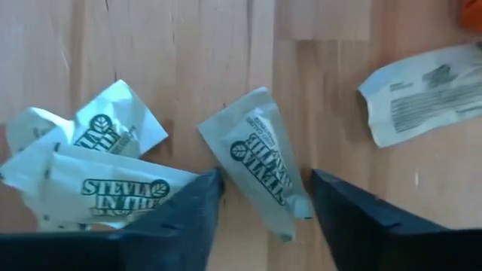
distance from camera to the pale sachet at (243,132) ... 10.2 cm
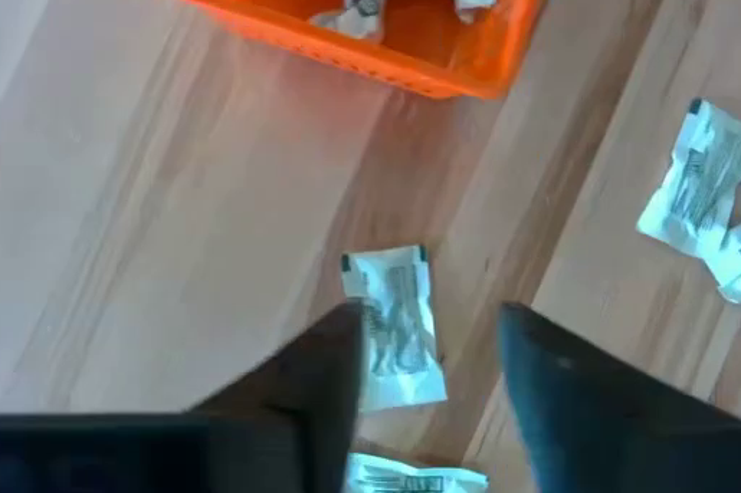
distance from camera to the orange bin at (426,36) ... 18.7 cm
